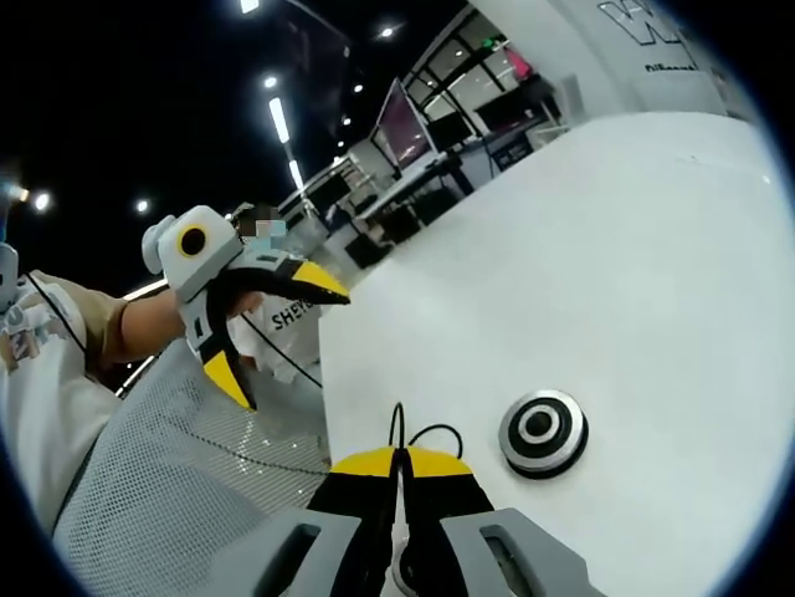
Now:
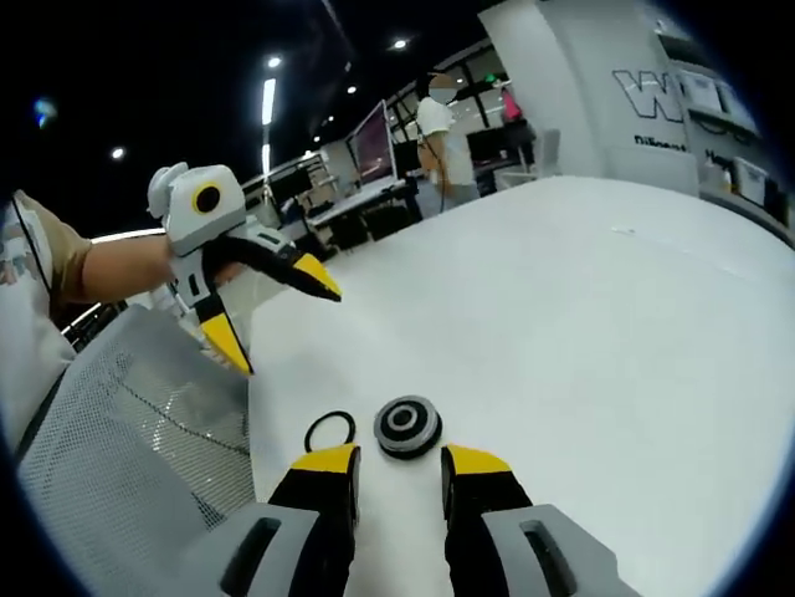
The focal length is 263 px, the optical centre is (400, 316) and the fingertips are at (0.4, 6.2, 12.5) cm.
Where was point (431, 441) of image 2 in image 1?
[577, 452]
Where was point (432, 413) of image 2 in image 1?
[578, 414]
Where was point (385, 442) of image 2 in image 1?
[515, 457]
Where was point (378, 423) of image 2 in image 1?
[504, 433]
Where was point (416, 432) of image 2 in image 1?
[560, 443]
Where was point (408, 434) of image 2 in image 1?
[548, 447]
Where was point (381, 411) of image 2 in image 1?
[507, 417]
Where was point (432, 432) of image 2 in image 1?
[579, 439]
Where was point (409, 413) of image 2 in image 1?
[547, 417]
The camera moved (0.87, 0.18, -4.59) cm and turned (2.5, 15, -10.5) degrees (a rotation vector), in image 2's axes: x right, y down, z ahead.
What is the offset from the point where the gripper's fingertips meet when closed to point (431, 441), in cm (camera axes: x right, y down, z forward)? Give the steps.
In image 1: (577, 452)
Lens distortion: too large to triangulate
Estimated depth ≈ 14.5 cm
Right of the camera ≈ 1.9 cm
Down from the camera ≈ 7.6 cm
From the fingertips = (right, down, depth) - fingertips = (1.9, 7.6, 14.5) - (0.4, 6.2, 12.5) = (1.5, 1.4, 2.0) cm
Would closing now pinch that exact spot? no
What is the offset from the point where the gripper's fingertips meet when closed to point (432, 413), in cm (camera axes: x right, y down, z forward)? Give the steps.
In image 1: (578, 414)
Lens distortion: too large to triangulate
Estimated depth ≈ 15.5 cm
Right of the camera ≈ 2.0 cm
Down from the camera ≈ 6.1 cm
From the fingertips = (right, down, depth) - fingertips = (2.0, 6.1, 15.5) - (0.4, 6.2, 12.5) = (1.6, -0.1, 3.0) cm
Would closing now pinch that exact spot? no
